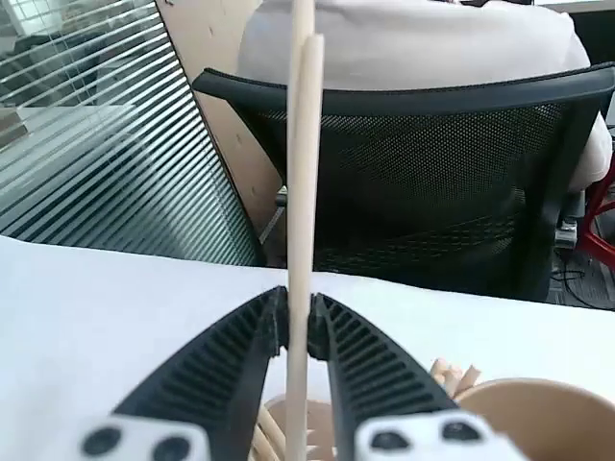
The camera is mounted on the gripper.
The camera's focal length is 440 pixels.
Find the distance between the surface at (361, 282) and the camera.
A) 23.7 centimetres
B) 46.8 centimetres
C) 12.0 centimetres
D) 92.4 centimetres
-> B) 46.8 centimetres
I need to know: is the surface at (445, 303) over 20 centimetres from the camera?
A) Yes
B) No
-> A) Yes
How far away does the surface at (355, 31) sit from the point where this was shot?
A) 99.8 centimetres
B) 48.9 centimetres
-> B) 48.9 centimetres
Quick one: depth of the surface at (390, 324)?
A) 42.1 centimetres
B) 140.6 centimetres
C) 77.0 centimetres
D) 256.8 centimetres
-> A) 42.1 centimetres
